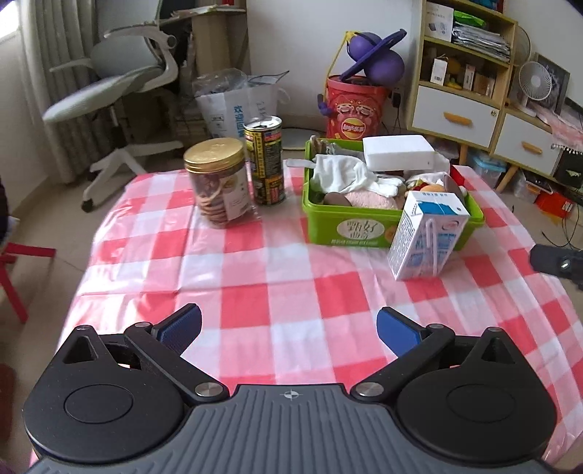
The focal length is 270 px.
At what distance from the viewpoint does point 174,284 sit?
0.321 metres

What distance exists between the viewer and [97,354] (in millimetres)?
64

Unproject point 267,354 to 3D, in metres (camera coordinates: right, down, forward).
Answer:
(-0.024, 0.108, 0.258)

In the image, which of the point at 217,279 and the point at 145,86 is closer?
the point at 217,279

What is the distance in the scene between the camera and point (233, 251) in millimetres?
358

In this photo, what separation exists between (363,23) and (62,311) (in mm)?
1639

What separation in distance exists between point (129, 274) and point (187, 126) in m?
1.149

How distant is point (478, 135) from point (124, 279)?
1.245 m

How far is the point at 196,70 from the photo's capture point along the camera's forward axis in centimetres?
100.5

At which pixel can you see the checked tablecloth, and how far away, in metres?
(254,277), 0.328 metres

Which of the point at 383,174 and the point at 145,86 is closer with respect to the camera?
the point at 383,174

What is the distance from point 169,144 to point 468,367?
1400 mm

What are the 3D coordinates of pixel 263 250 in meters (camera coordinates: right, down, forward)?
(-0.035, 0.005, 0.358)

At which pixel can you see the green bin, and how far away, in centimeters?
[364,230], 33.4 centimeters

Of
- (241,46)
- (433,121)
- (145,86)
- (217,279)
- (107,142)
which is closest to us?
(217,279)

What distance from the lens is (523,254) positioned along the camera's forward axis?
0.338 m

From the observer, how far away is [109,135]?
1256 millimetres

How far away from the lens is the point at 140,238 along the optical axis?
0.382m

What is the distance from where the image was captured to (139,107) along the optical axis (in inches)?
53.37
